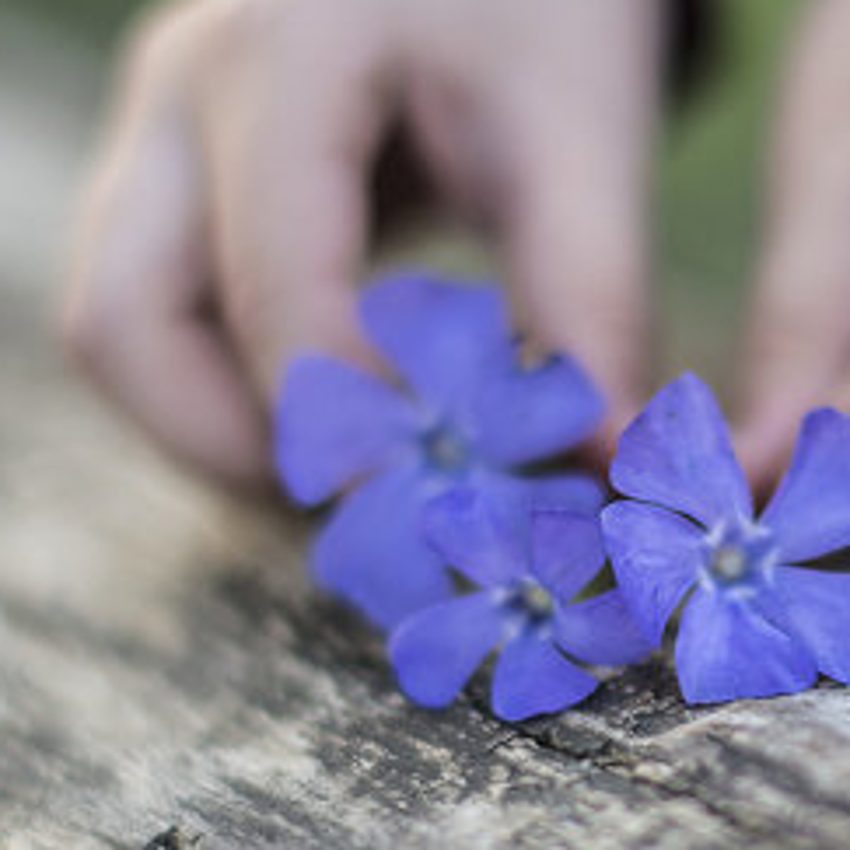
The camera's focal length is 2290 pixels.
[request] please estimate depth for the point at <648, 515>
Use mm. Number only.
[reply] 205
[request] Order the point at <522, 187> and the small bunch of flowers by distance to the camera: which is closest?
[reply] small bunch of flowers
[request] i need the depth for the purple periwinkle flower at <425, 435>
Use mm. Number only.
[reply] 235
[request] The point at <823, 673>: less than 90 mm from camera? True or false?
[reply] false
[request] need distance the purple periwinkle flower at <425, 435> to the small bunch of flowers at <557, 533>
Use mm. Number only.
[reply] 29
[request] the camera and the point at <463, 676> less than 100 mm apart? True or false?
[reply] false
